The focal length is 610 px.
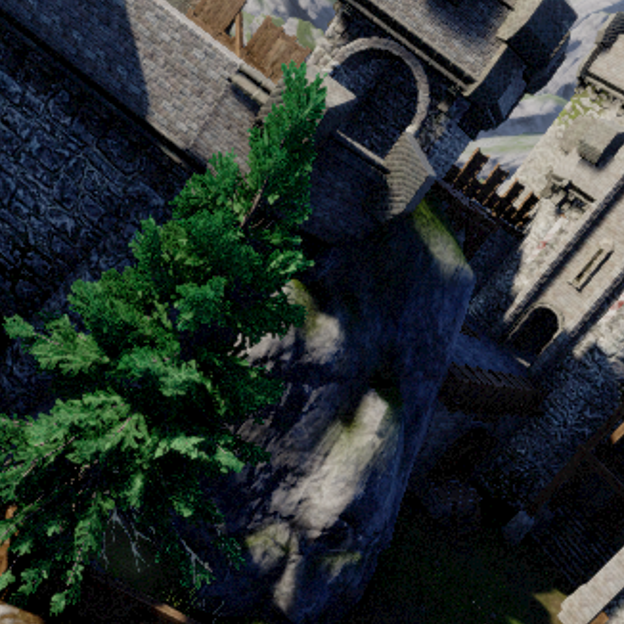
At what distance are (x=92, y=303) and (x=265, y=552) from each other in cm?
868

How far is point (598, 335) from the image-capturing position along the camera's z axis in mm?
26549

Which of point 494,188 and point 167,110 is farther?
point 494,188

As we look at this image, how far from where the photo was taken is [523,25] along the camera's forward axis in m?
15.8

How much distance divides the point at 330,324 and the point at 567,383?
636 inches

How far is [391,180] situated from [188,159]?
16.9 feet

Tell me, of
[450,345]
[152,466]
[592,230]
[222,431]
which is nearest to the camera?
[152,466]

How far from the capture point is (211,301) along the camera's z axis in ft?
33.7

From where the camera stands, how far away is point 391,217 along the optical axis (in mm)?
16230

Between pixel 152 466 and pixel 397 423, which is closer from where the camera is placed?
pixel 152 466

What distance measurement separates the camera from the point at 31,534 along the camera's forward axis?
418 inches

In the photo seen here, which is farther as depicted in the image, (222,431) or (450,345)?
(450,345)

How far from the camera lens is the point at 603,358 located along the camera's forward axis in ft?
86.2

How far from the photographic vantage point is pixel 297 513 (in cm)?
1653

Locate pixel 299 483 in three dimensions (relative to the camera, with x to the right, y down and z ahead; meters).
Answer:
(-0.20, 4.45, 16.48)

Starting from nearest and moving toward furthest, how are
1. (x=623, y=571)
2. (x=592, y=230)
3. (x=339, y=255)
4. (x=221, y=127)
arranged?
(x=221, y=127)
(x=339, y=255)
(x=623, y=571)
(x=592, y=230)

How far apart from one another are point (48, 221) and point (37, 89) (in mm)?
3460

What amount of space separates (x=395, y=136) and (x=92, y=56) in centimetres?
1049

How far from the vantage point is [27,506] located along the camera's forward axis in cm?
1120

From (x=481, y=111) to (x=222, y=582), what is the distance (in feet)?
50.4

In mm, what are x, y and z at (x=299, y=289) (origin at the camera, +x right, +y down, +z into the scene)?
(-209, -603, 16133)

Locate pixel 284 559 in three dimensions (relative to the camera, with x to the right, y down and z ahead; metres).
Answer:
(-0.59, 6.43, 16.54)

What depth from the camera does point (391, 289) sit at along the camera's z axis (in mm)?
17552
